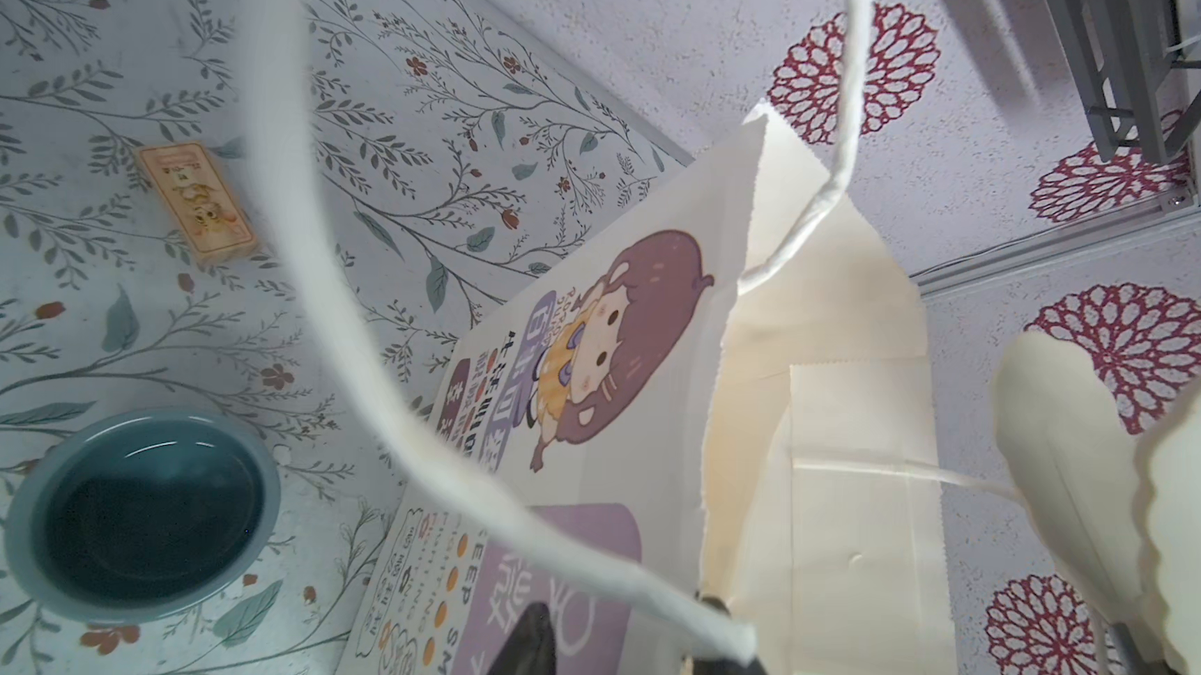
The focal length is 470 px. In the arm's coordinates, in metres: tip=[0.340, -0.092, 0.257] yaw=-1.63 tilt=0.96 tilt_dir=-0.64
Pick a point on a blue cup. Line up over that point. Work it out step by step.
Blue cup: at (146, 509)
Going straight down, the gripper lands at: (626, 628)
Error right in the picture ≈ -0.101 m
Error up in the picture ≈ 0.023 m
Picture right, in the arm's axes = (cos(yaw), sin(yaw)) = (cos(-1.63), sin(-1.63)) = (-0.059, -0.998)
Picture up, in the arm's axes = (-sin(yaw), cos(yaw)) = (0.998, -0.059)
Move = error right · picture right + error up · picture up = -0.101 · (-0.059, -0.998) + 0.023 · (0.998, -0.059) = (0.029, 0.099) m
New position = tip + move = (0.340, -0.092) + (0.029, 0.099) = (0.369, 0.007) m
Length of the move = √(0.029² + 0.099²) = 0.103 m
Lined up to begin with (within 0.02 m)? 0.103 ≥ 0.02, so no
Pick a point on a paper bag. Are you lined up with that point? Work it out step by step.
Paper bag: at (620, 393)
Going straight down, the gripper lands at: (626, 628)
Error right in the picture ≈ 0.010 m
Error up in the picture ≈ 0.051 m
Picture right, in the arm's axes = (cos(yaw), sin(yaw)) = (cos(-1.63), sin(-1.63)) = (-0.059, -0.998)
Picture up, in the arm's axes = (-sin(yaw), cos(yaw)) = (0.998, -0.059)
Move = error right · picture right + error up · picture up = 0.010 · (-0.059, -0.998) + 0.051 · (0.998, -0.059) = (0.050, -0.013) m
New position = tip + move = (0.340, -0.092) + (0.050, -0.013) = (0.390, -0.105) m
Length of the move = √(0.050² + (-0.013)²) = 0.052 m
Lined up (within 0.02 m)? 0.052 ≥ 0.02, so no
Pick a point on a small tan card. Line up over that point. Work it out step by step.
Small tan card: at (183, 173)
Going straight down, the gripper lands at: (626, 628)
Error right in the picture ≈ -0.119 m
Error up in the picture ≈ 0.187 m
Picture right, in the arm's axes = (cos(yaw), sin(yaw)) = (cos(-1.63), sin(-1.63)) = (-0.059, -0.998)
Picture up, in the arm's axes = (-sin(yaw), cos(yaw)) = (0.998, -0.059)
Move = error right · picture right + error up · picture up = -0.119 · (-0.059, -0.998) + 0.187 · (0.998, -0.059) = (0.194, 0.108) m
New position = tip + move = (0.340, -0.092) + (0.194, 0.108) = (0.534, 0.016) m
Length of the move = √(0.194² + 0.108²) = 0.222 m
Lined up to begin with (within 0.02 m)? 0.222 ≥ 0.02, so no
